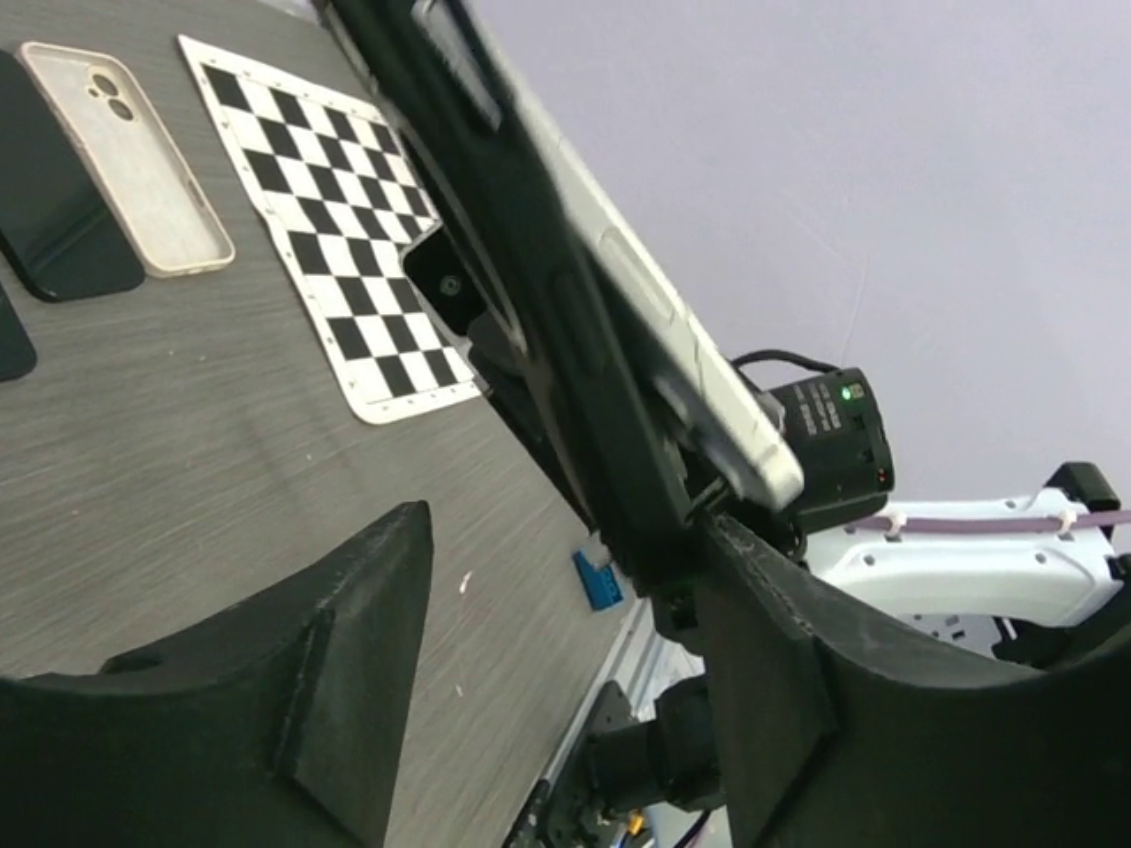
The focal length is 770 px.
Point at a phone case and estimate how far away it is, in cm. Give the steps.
Pixel: (89, 87)
Edge pixels: (64, 46), (200, 271)
Span in the image = √((200 - 64)² + (271 - 46)²) = 263 px
Actual span ≈ 16.0 cm
Depth = focal length · actual span / span in the image = 770 · 16.0 / 263 = 46.8 cm
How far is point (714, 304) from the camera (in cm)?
81.8
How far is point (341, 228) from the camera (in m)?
0.663
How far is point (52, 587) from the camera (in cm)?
33.6
